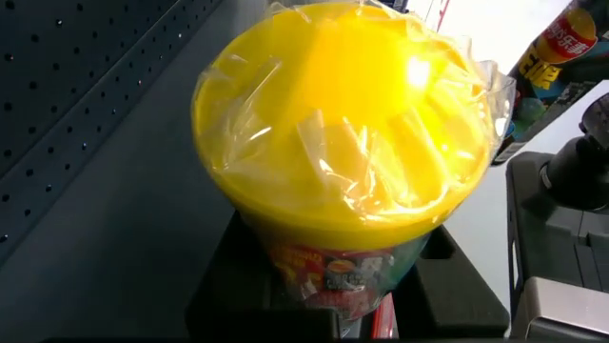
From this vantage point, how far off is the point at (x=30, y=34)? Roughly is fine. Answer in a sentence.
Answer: The distance from the camera to the point at (x=30, y=34) is 24 centimetres.
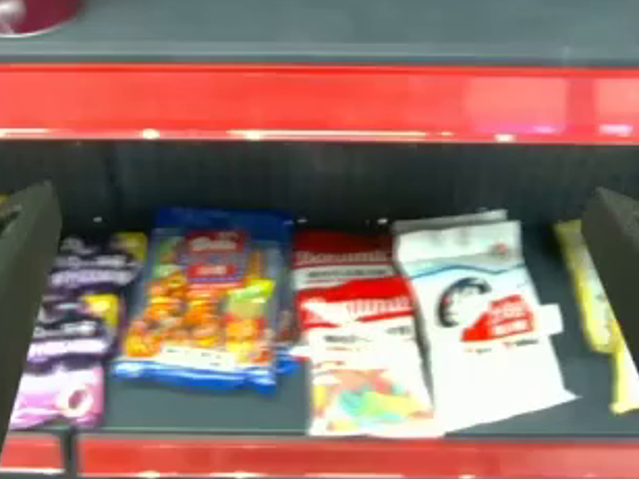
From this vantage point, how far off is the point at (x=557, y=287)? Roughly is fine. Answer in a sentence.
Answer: The distance from the camera to the point at (x=557, y=287) is 79 centimetres.
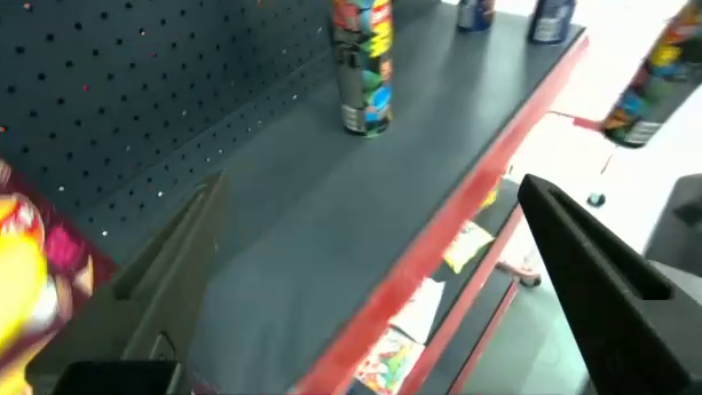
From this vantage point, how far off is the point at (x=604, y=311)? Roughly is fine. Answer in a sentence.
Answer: The distance from the camera to the point at (x=604, y=311) is 9 centimetres.
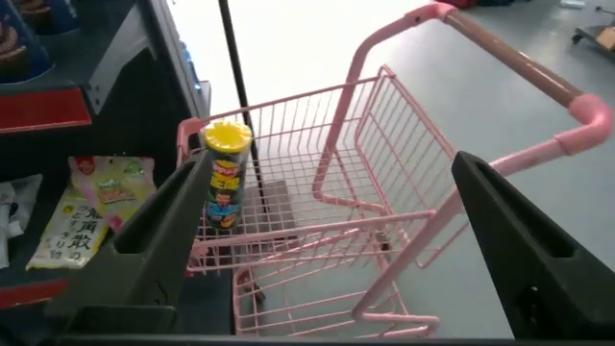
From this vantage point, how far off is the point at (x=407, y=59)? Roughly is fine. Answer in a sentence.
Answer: The distance from the camera to the point at (x=407, y=59) is 231 centimetres.
